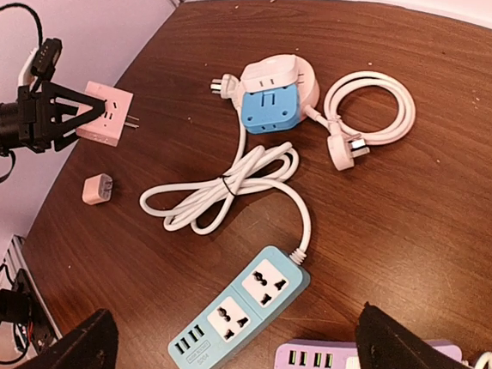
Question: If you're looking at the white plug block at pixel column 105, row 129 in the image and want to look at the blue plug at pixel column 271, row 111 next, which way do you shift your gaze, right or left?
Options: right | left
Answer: right

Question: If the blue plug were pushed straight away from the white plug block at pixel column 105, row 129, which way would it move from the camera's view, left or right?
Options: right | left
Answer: right

